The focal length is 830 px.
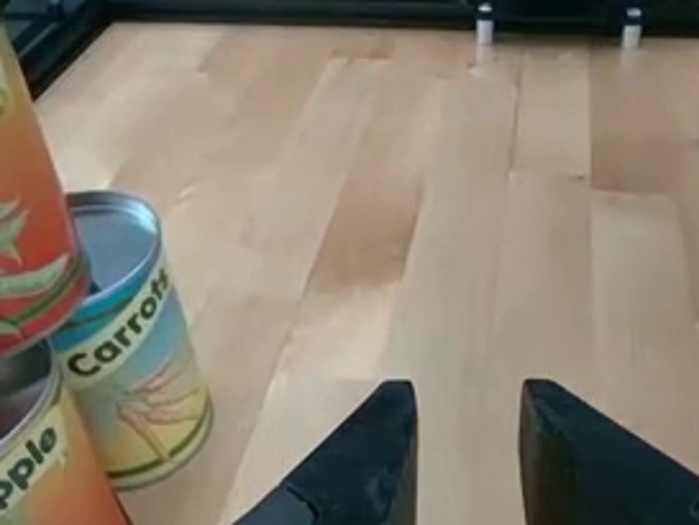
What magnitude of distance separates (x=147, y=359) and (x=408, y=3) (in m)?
0.431

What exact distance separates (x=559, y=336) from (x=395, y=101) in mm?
236

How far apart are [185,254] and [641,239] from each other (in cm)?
24.0

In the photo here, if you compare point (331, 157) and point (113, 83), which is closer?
point (331, 157)

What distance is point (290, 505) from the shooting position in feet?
0.231

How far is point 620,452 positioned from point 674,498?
0.011 meters

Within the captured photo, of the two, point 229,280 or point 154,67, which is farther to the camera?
point 154,67

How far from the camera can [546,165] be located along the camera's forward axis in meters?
0.483

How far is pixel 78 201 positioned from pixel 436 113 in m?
0.286

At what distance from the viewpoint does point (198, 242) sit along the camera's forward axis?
453mm

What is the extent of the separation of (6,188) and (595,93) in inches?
16.55

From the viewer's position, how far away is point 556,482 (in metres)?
0.085

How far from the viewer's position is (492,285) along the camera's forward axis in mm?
408

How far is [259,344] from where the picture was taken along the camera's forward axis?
0.388 m

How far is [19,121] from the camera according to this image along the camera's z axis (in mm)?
228

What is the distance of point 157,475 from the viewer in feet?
1.088

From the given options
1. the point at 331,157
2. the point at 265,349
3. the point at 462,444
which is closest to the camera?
the point at 462,444

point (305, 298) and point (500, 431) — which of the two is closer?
point (500, 431)

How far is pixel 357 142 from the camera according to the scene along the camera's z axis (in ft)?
1.699

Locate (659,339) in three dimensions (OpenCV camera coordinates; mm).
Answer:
(142, 35, 372)

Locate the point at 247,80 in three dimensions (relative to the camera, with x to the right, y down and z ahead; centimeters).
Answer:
(-7.2, -12.9, 59.2)

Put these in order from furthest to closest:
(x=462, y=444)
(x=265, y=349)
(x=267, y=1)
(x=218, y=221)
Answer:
(x=267, y=1) → (x=218, y=221) → (x=265, y=349) → (x=462, y=444)

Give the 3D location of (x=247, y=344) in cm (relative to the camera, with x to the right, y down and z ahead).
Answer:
(-4.7, 3.8, 38.9)
